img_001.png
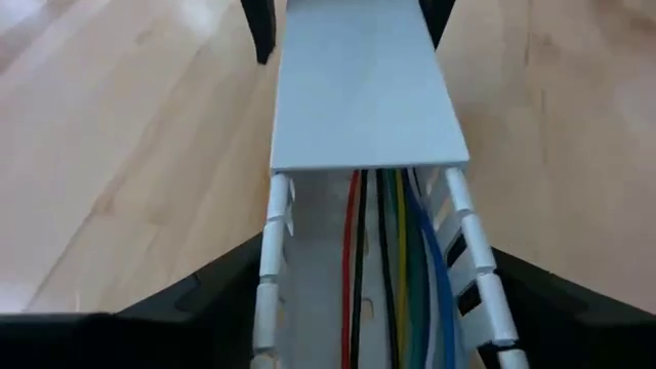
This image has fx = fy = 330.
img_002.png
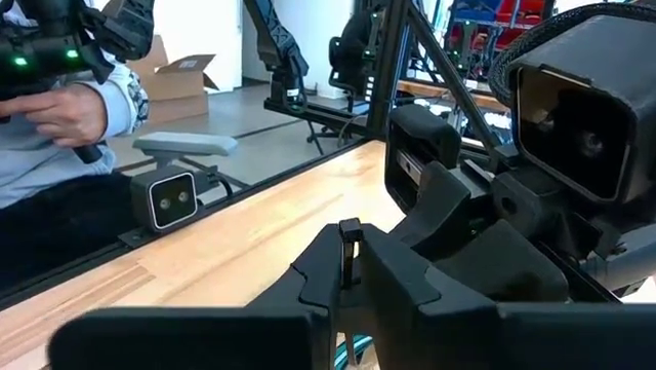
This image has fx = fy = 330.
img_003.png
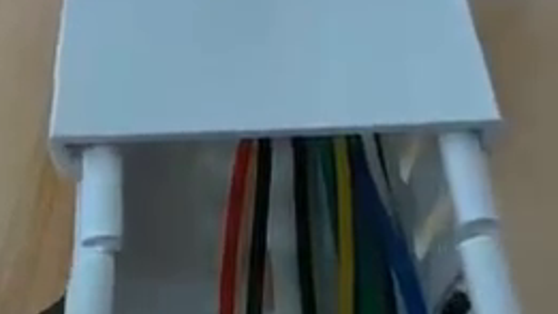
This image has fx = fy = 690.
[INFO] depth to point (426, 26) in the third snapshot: 94 mm
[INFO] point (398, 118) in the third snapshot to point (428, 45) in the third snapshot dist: 12 mm
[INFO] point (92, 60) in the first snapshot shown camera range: 226 mm
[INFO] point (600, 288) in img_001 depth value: 129 mm
